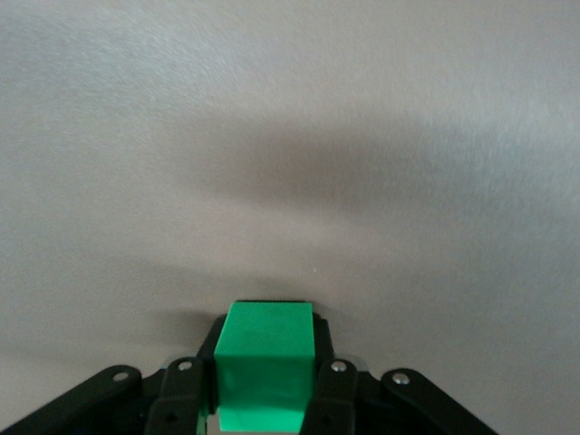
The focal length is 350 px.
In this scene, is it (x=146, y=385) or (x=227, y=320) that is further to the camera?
(x=227, y=320)

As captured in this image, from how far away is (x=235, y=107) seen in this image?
5.04 inches

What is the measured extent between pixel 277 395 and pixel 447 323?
0.259 ft

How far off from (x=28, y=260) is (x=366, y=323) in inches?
5.72

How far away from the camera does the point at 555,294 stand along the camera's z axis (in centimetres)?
14.7

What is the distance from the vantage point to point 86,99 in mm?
130

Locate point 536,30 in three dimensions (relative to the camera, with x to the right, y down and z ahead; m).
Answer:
(0.085, -0.067, 0.122)

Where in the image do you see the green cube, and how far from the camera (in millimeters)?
(265,372), 121 millimeters

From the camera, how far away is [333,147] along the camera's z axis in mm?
129

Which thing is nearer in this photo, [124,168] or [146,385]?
[146,385]

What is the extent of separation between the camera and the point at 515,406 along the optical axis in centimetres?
16.4

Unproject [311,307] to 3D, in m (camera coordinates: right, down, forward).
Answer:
(0.008, 0.036, 0.147)

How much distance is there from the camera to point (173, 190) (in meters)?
0.136

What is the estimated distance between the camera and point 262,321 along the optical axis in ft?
0.452

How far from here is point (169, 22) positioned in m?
0.122

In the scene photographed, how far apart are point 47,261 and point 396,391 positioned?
0.144m

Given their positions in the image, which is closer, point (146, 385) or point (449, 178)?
point (146, 385)

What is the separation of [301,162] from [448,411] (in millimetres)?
91
